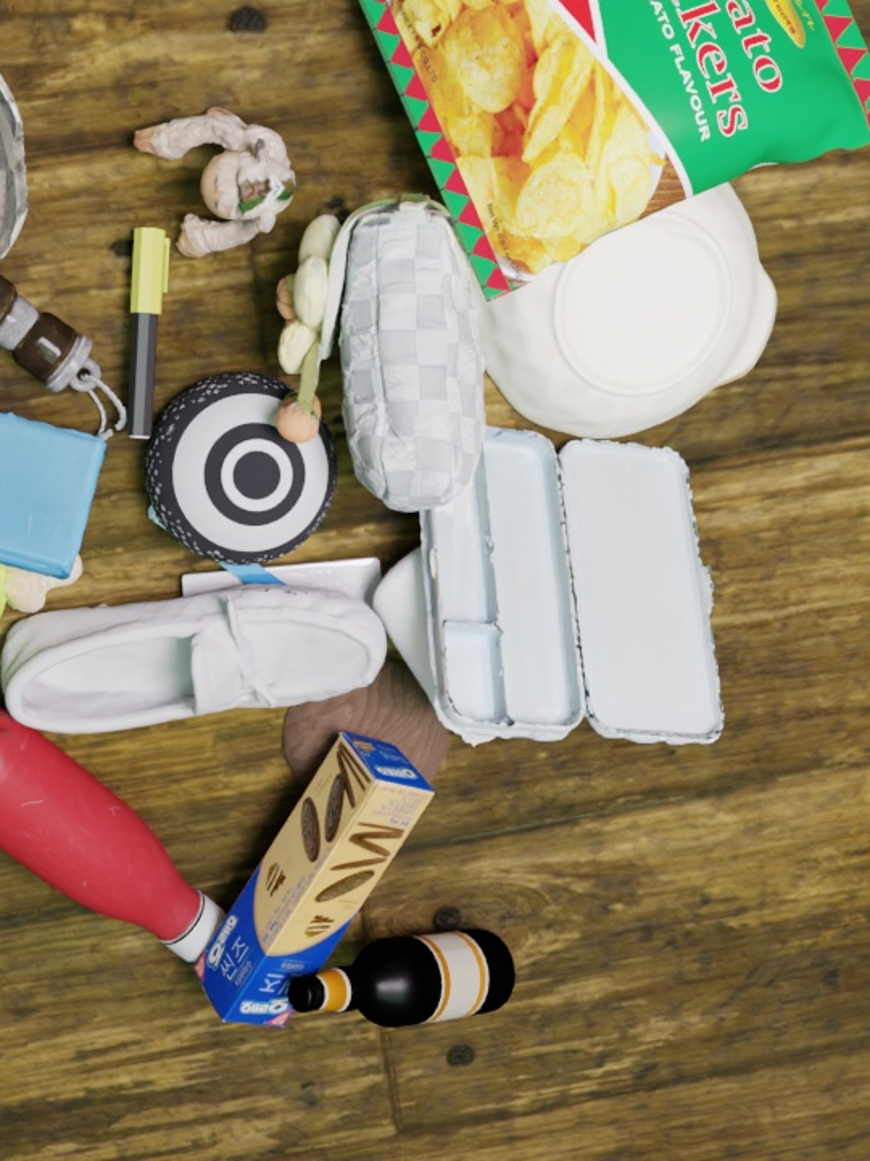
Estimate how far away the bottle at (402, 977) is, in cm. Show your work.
Opposite edges: (287, 997), (515, 966)
True span ≈ 15.6 cm
Apparent span = √((515 - 287)² + (997 - 966)²) = 230 px
Focal length ≈ 1480 px
Distance from the camera = focal length × true span / apparent span = 1480 × 15.6 / 230 = 100.4 cm
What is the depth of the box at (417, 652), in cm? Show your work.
Opposite edges: (398, 560), (472, 745)
True span ≈ 13.2 cm
Apparent span = √((472 - 398)² + (745 - 560)²) = 199 px
Distance from the camera = focal length × true span / apparent span = 1480 × 13.2 / 199 = 98.2 cm
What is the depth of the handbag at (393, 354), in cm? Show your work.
Opposite edges: (389, 199), (399, 512)
True span ≈ 18.1 cm
Apparent span = √((399 - 389)² + (512 - 199)²) = 313 px
Distance from the camera = focal length × true span / apparent span = 1480 × 18.1 / 313 = 85.6 cm
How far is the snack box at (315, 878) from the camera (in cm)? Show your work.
Opposite edges: (397, 746), (226, 1021)
True span ≈ 21.4 cm
Apparent span = √((397 - 226)² + (1021 - 746)²) = 324 px
Distance from the camera = focal length × true span / apparent span = 1480 × 21.4 / 324 = 97.8 cm
